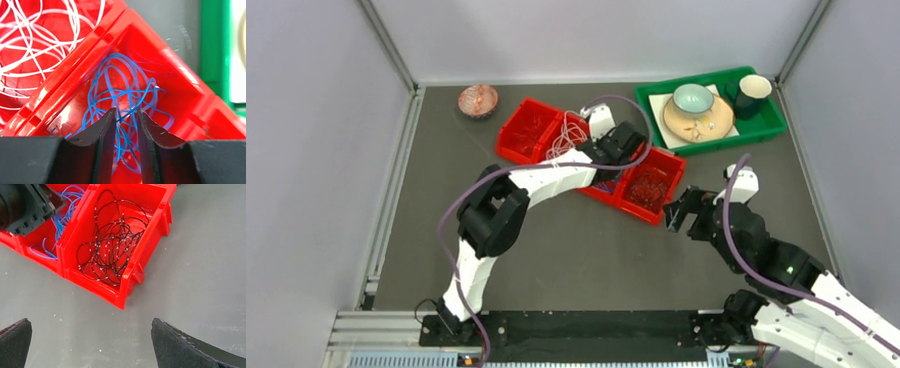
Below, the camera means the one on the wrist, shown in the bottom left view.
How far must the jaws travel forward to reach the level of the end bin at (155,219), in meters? 0.169 m
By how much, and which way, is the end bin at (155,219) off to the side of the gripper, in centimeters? 8.2 cm to the right
